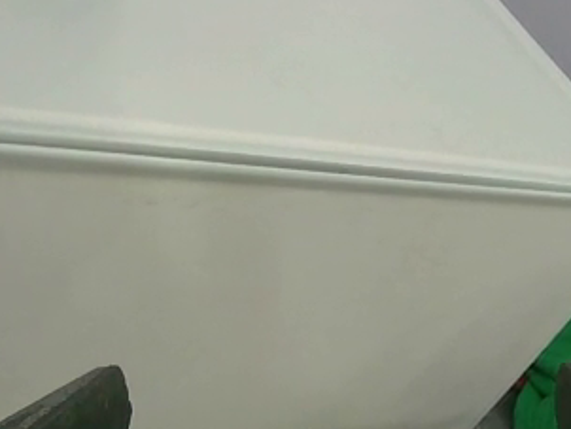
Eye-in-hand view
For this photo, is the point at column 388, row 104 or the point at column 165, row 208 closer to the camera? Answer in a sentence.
Between the point at column 388, row 104 and the point at column 165, row 208, the one more in the foreground is the point at column 165, row 208.
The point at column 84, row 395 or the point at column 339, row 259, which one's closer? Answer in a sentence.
In the depth comparison of the point at column 339, row 259 and the point at column 84, row 395, the closer one is the point at column 84, row 395.
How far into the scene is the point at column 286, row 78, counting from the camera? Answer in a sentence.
The estimated depth of the point at column 286, row 78 from the camera is 36.6cm.
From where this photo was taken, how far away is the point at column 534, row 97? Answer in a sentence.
The range from the camera to the point at column 534, row 97 is 44.9cm.
